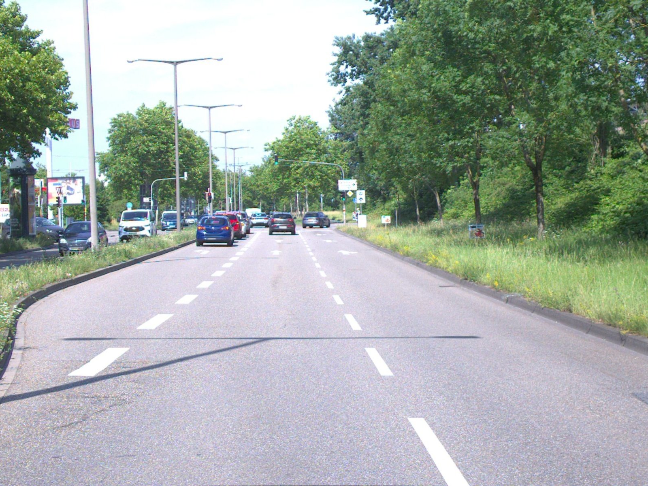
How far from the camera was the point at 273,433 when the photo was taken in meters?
9.85

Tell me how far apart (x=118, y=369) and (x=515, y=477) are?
663 centimetres

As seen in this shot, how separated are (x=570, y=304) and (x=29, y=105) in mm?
39171

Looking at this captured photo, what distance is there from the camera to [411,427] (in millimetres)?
10229

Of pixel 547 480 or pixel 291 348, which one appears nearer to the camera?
pixel 547 480

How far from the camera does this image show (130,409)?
36.7ft

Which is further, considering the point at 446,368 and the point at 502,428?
the point at 446,368

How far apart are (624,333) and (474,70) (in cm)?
3273

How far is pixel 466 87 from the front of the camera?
43.9 m

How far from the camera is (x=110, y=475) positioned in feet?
27.0

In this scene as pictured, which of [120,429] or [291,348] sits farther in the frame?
[291,348]

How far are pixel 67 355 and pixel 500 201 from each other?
61.4m

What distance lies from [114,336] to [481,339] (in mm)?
4720

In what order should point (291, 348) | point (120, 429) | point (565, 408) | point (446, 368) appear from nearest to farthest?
point (120, 429), point (565, 408), point (446, 368), point (291, 348)

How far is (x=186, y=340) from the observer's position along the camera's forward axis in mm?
17405

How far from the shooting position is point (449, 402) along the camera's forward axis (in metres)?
11.6

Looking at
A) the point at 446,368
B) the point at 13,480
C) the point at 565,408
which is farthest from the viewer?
the point at 446,368

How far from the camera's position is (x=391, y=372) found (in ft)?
45.3

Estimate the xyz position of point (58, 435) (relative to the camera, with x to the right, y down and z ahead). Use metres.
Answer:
(-1.88, 1.35, 9.79)

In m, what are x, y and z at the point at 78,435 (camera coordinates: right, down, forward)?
(-1.73, 1.35, 9.74)

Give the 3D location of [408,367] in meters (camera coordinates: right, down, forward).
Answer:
(0.87, 1.28, 14.34)

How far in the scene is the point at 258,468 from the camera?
8.56 m

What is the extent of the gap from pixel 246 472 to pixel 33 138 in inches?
2591
